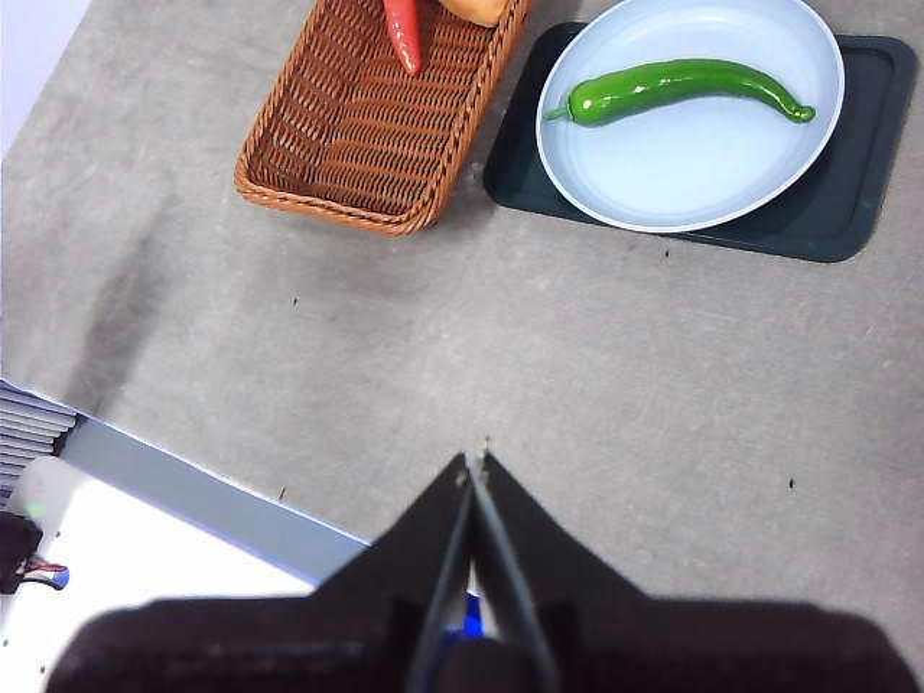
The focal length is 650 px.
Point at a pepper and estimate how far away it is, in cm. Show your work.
Pixel: (617, 94)
Endpoints: (570, 92), (785, 89)
Size in the image = sqrt((785 - 570)**2 + (92 - 89)**2) = 215 px
Physical size ~ 14.1 cm
Depth = focal length * physical size / size in the image = 650 * 14.1 / 215 = 42.6 cm
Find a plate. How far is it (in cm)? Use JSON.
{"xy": [690, 165], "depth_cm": 45.6}
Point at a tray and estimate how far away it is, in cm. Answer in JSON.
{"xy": [823, 220], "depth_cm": 41.4}
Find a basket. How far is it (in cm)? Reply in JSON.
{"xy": [357, 143], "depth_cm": 56.0}
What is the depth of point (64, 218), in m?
0.688
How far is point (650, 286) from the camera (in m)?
0.444
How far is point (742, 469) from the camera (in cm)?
38.7
